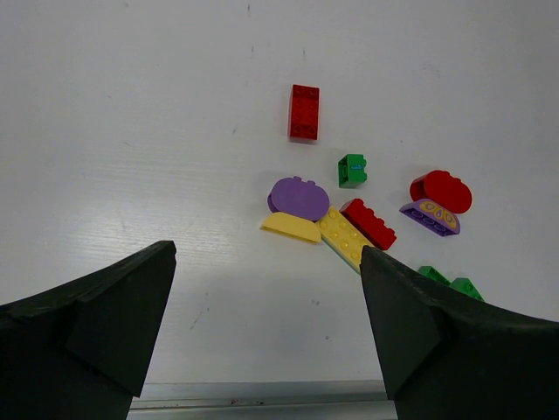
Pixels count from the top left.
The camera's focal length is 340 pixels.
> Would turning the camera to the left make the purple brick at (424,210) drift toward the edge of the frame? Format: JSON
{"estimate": "yes"}
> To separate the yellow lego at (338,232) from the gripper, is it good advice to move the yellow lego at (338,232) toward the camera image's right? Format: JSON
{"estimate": "yes"}
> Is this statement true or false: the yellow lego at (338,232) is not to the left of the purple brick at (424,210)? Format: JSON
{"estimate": "false"}
